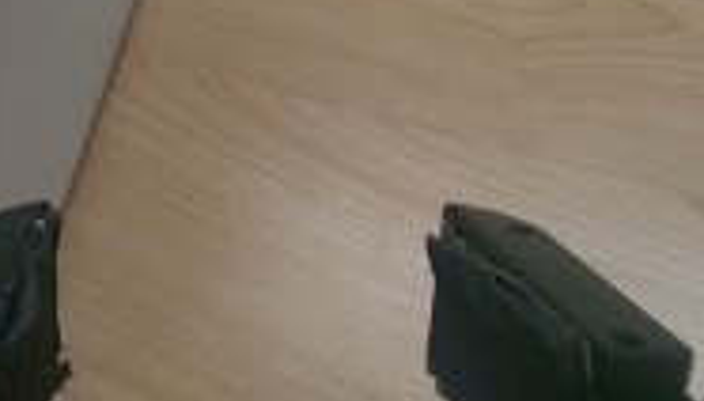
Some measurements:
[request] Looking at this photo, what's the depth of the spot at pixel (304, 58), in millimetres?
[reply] around 268mm
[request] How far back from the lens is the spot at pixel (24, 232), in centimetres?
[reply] around 8.8cm
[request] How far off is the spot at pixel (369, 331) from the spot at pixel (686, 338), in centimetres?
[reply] around 7.7cm
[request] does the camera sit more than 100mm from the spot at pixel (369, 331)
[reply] yep
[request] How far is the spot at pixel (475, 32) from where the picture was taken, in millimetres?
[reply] around 262mm
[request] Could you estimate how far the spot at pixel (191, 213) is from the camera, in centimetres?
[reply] around 25.6cm
